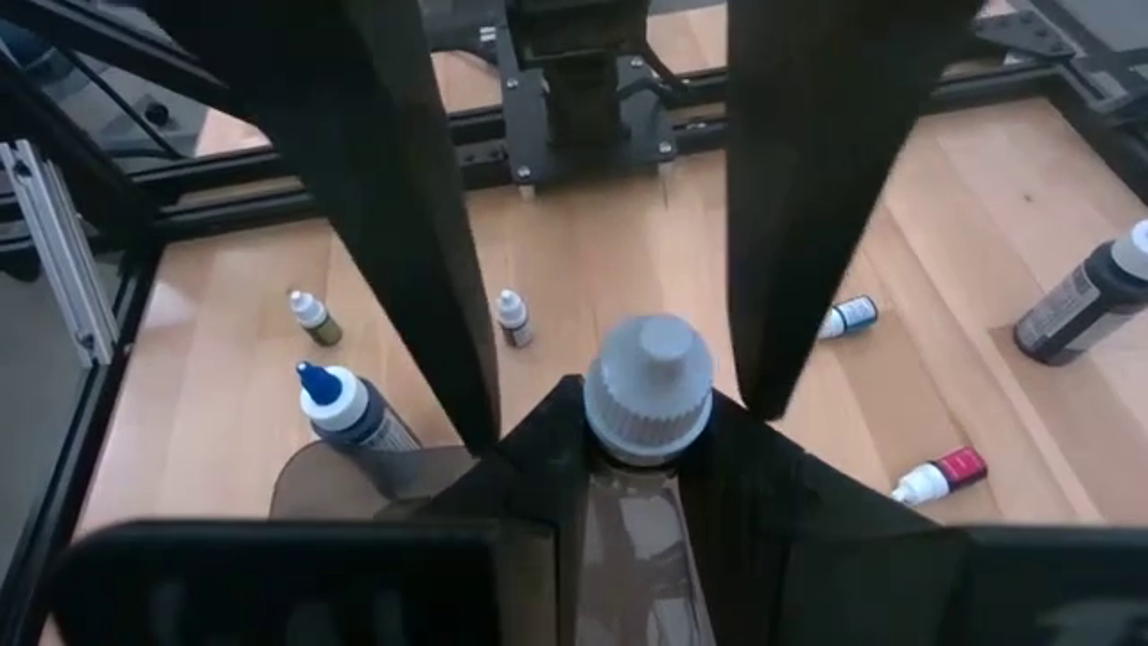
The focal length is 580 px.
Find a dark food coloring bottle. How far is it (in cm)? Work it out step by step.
Location: (1098, 298)
Endpoints: (1072, 271), (1117, 327)
Span in pixels = √((1117 − 1072)² + (327 − 271)²) = 72 px
Real span ≈ 3.7 cm
Distance = focal length × real span ÷ span in pixels = 580 × 3.7 ÷ 72 = 29.8 cm
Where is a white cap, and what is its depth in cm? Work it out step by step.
Location: (648, 397)
Endpoints: (585, 390), (711, 390)
Span in pixels = 711 − 585 = 126 px
Real span ≈ 1.7 cm
Distance = focal length × real span ÷ span in pixels = 580 × 1.7 ÷ 126 = 7.8 cm
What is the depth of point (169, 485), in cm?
35.6
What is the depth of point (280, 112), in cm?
6.1
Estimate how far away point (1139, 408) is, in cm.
32.3
